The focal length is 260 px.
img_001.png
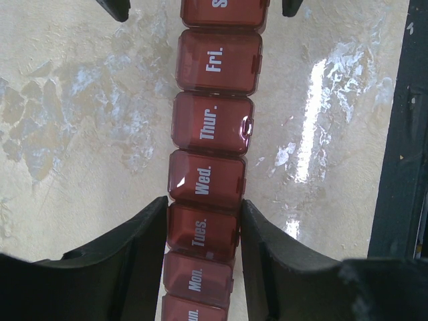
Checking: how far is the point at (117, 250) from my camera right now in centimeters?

In this image, the depth of the point at (117, 250) is roughly 7.6 cm.

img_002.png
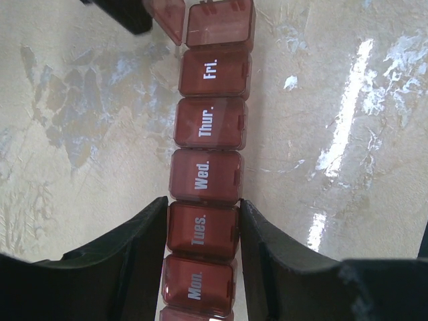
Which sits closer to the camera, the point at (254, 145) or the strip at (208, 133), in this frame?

Between the point at (254, 145) and the strip at (208, 133), the one closer to the camera is the strip at (208, 133).

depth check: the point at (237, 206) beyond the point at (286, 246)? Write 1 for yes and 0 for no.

1

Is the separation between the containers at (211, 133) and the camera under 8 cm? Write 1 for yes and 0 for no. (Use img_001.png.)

0

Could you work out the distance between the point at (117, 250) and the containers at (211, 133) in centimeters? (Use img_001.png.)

Straight-line distance, the point at (117, 250) to the containers at (211, 133): 6.9 cm.

